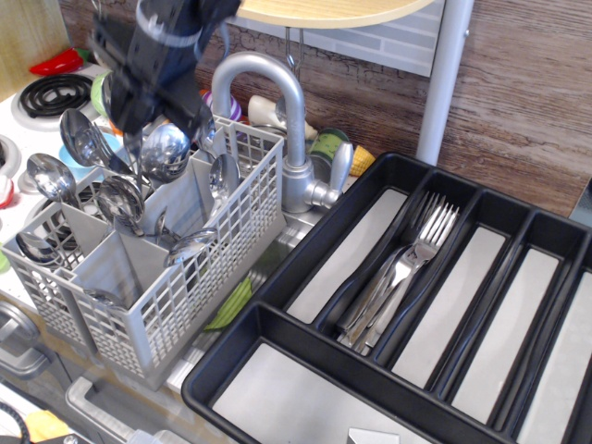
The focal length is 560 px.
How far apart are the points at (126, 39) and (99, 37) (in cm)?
2.7
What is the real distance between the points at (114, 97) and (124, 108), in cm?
1.8
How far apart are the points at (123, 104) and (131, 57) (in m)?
0.05
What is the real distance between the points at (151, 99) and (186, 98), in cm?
2.5
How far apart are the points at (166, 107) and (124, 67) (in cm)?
3.9
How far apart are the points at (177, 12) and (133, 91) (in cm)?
10.1
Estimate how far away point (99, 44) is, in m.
0.39
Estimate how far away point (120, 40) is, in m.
0.37
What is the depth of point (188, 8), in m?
0.32
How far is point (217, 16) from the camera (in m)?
0.34
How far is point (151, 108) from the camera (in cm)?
38.3
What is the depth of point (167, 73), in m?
0.37
